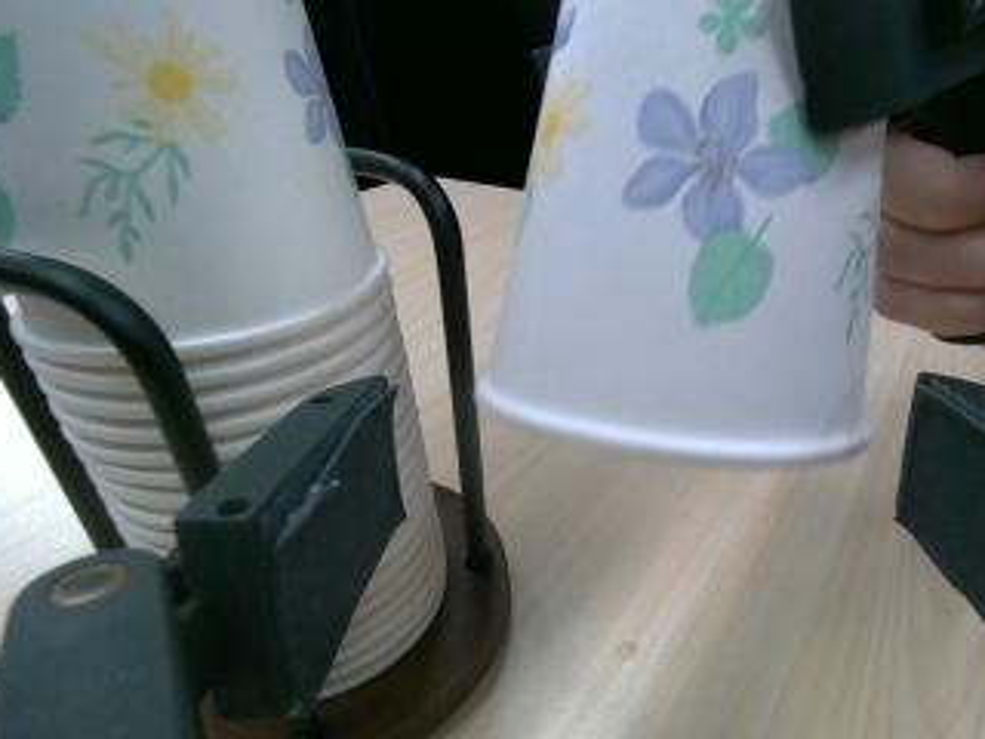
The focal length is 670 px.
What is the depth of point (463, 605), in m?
0.191
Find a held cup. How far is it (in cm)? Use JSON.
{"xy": [703, 263], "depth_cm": 9.2}
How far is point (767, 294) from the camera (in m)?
0.093
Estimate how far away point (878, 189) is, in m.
0.103
